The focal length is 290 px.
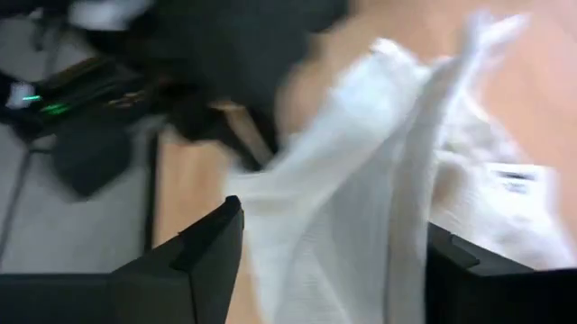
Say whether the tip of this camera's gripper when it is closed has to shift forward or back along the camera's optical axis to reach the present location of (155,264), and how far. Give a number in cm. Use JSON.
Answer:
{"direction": "back", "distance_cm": 5.0}

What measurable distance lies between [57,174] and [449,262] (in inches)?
5.65

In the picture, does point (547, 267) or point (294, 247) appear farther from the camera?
point (294, 247)

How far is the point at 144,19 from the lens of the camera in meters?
0.125

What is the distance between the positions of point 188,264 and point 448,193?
17.0 cm

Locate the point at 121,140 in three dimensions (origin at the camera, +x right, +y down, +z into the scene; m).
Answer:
(-0.074, -0.009, 0.129)

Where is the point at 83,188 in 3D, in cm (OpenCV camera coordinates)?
(-8.9, 1.2, 12.7)

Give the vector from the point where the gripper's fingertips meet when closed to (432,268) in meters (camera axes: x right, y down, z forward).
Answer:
(0.023, 0.007, -0.041)

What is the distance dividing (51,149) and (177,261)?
0.103 m

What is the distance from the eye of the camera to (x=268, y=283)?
225mm

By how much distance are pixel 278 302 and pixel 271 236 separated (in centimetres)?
4.9

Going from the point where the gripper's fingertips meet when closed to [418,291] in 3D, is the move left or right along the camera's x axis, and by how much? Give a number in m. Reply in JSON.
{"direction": "right", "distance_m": 0.023}

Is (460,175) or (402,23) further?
(402,23)

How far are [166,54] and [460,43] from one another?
0.720 feet

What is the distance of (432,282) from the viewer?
6.8 cm

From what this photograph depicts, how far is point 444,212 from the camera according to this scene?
0.584 ft

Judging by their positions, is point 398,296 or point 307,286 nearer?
point 398,296

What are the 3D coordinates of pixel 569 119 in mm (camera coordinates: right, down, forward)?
(180, -27, 186)

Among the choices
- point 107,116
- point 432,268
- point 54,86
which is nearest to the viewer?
point 432,268

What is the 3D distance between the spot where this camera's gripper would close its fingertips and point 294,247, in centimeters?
12.1

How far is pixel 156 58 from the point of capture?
0.441 feet

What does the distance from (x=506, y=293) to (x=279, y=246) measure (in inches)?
7.46

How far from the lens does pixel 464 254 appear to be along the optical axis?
6.5cm

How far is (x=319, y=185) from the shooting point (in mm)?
225

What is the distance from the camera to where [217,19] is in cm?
10.4

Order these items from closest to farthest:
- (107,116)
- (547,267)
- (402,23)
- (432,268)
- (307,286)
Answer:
(432,268) < (107,116) < (547,267) < (307,286) < (402,23)

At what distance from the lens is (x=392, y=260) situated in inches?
3.38
